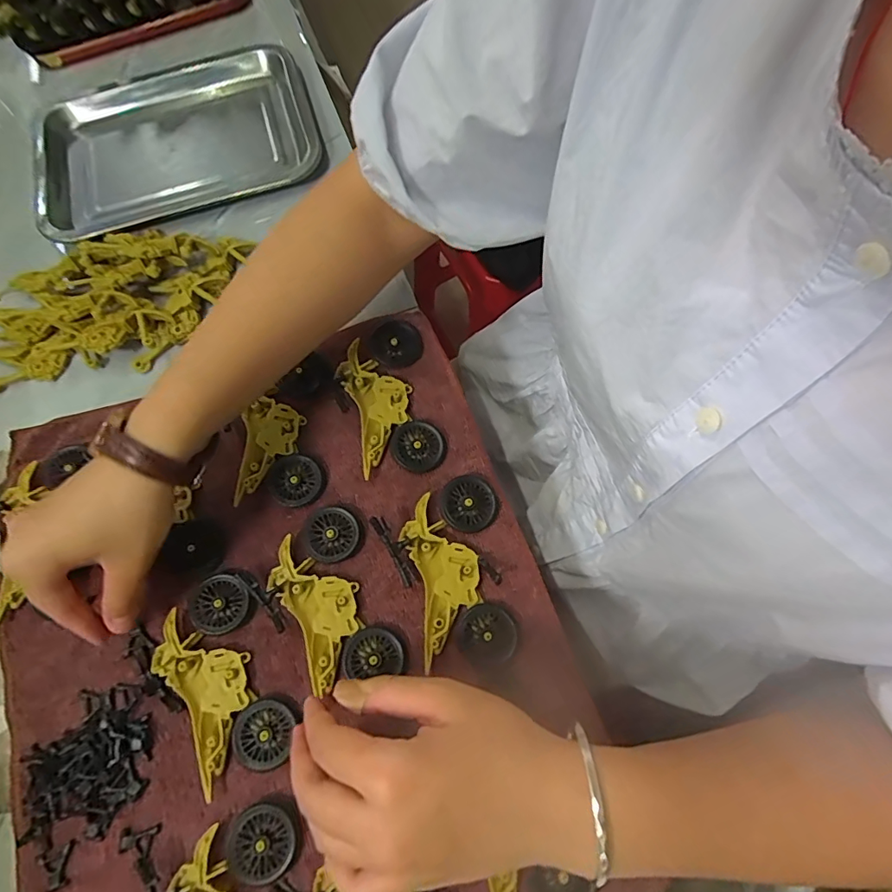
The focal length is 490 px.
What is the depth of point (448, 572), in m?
0.302
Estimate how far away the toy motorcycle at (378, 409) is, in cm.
35.6
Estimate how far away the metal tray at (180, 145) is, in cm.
45.5
